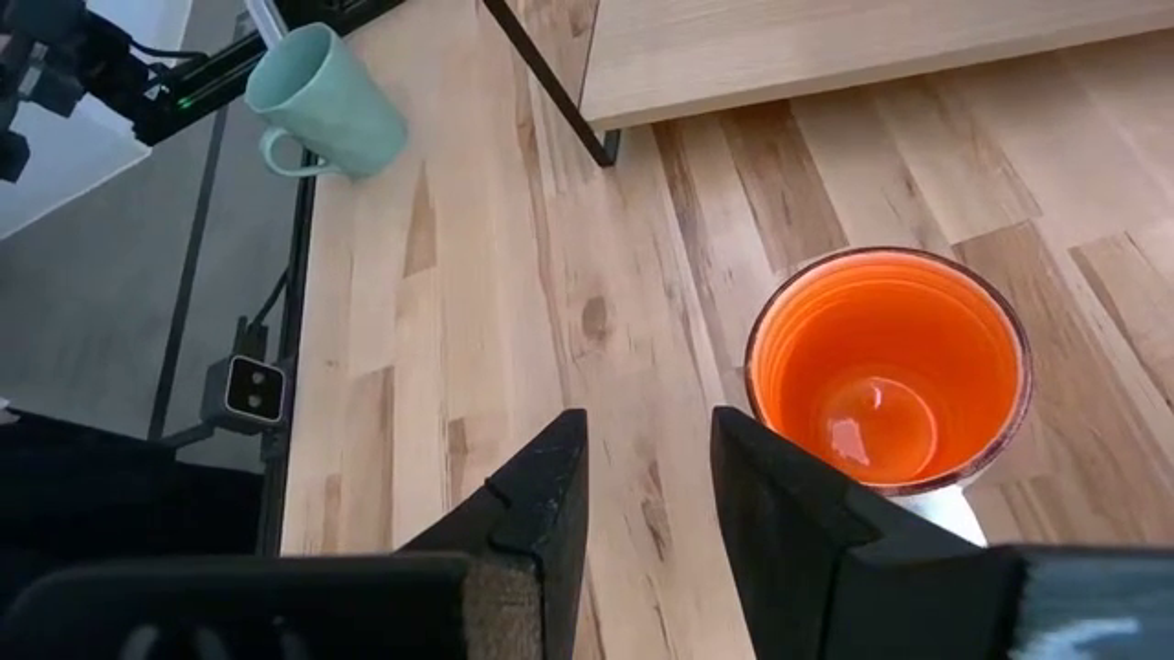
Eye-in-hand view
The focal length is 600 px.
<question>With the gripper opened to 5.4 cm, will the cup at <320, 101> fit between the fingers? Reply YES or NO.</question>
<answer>NO.</answer>
